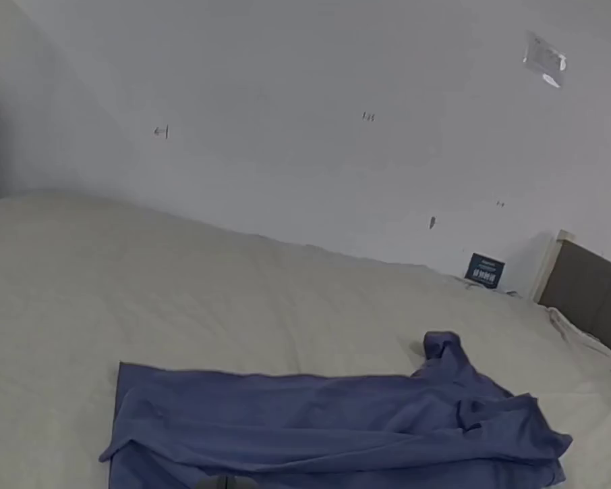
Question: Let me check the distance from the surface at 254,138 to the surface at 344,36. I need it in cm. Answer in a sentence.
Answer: The distance of the surface at 254,138 from the surface at 344,36 is about 46 centimetres.

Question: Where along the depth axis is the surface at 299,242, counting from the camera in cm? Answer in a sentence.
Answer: Looking through the camera, the surface at 299,242 is about 132 centimetres away.

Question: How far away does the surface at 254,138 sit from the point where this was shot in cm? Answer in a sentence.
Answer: The surface at 254,138 has a depth from the camera of 121 centimetres.

